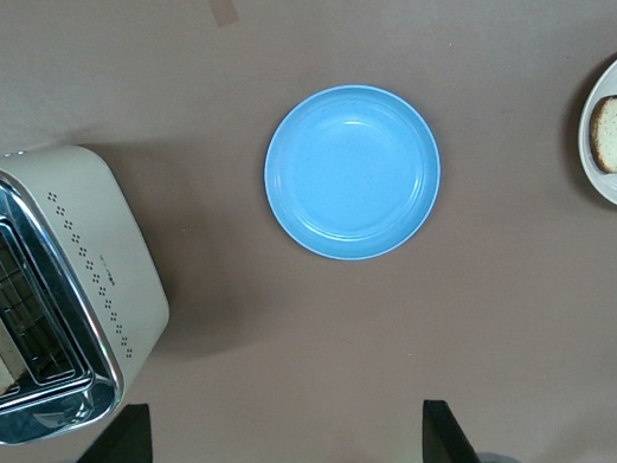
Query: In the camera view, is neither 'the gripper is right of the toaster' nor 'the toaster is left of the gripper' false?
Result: yes
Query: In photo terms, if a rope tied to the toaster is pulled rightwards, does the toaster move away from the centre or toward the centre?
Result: toward the centre
